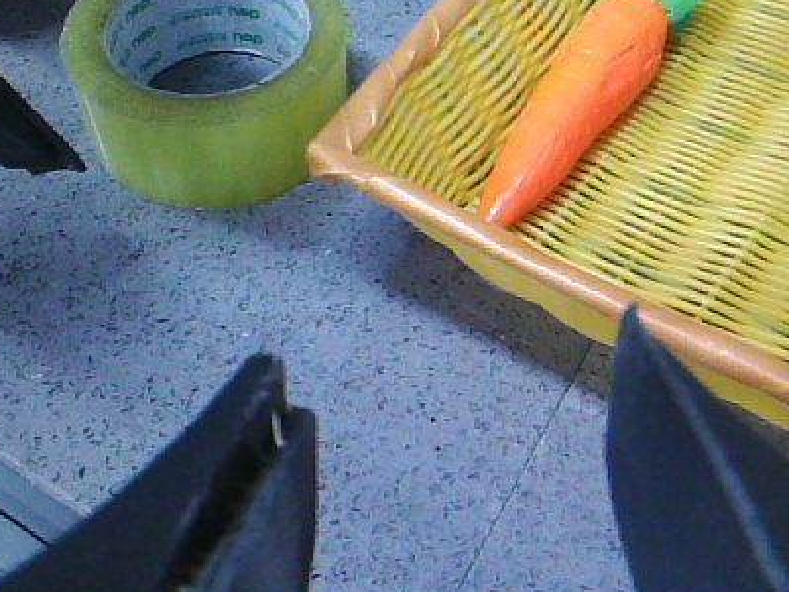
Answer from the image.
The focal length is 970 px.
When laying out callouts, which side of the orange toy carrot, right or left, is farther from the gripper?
right

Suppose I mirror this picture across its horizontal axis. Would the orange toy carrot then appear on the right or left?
right

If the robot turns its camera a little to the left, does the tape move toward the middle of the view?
yes

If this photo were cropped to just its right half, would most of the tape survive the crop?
no

